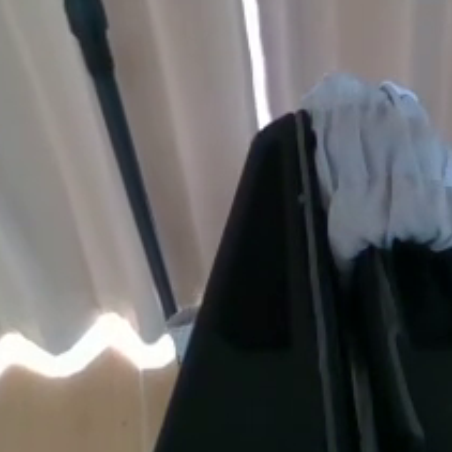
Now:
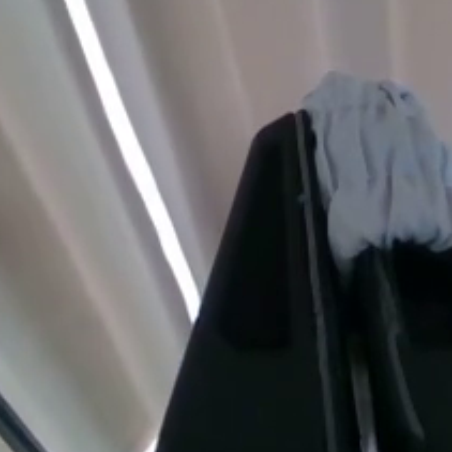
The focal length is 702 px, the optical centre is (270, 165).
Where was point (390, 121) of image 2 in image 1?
on the gripper
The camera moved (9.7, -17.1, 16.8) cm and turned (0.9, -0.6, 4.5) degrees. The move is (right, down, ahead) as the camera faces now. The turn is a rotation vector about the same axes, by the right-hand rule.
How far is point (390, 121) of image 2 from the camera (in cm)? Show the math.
Match in image 1: it moves with the camera, so can't triangulate
Estimated depth ≈ 11.6 cm
